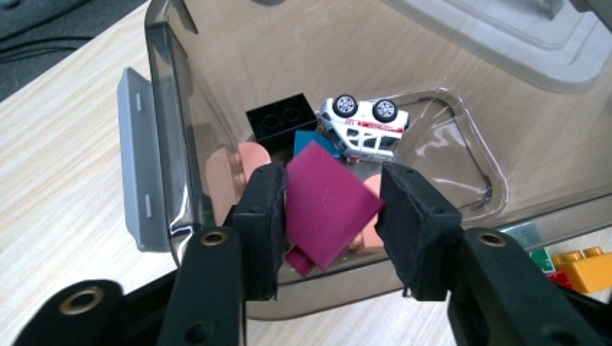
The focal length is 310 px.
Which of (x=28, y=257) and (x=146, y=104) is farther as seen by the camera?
(x=28, y=257)

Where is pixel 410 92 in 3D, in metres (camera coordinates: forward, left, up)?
(0.280, -0.094, 0.072)

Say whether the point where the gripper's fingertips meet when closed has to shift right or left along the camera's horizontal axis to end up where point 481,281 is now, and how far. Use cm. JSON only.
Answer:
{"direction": "right", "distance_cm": 2.4}

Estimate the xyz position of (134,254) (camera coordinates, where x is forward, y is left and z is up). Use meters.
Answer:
(0.227, 0.124, -0.059)

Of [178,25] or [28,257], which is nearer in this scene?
[178,25]

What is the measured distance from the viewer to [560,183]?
0.251 m

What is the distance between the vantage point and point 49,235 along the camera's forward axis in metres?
0.231

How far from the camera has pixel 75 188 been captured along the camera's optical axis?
9.67 inches

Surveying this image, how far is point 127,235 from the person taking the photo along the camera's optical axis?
232mm

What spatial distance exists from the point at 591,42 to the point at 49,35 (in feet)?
4.872

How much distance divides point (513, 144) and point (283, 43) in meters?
0.225

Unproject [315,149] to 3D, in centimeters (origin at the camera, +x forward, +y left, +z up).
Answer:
(12.7, -0.4, 1.0)

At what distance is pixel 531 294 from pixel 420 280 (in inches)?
1.02

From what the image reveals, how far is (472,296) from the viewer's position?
6.4cm

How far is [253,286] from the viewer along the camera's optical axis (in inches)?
3.01

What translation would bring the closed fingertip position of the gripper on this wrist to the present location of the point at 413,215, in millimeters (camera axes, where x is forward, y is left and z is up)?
(-35, -17, -3)

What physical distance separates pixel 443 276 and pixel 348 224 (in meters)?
0.031

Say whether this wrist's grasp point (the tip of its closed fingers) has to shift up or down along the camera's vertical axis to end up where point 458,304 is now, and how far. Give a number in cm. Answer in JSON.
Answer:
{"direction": "down", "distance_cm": 2.2}

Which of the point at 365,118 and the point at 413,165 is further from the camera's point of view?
the point at 413,165

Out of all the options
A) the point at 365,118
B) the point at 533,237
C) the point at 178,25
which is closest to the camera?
the point at 533,237

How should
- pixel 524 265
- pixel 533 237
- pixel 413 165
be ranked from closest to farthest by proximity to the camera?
pixel 524 265, pixel 533 237, pixel 413 165

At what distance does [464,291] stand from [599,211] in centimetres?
7.9

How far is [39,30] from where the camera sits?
111.7 centimetres

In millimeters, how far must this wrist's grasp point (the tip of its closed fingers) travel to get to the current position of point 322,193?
7

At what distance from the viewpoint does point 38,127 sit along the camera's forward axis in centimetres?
26.6

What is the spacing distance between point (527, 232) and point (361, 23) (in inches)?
10.58

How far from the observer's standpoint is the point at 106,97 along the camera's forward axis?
0.278 m
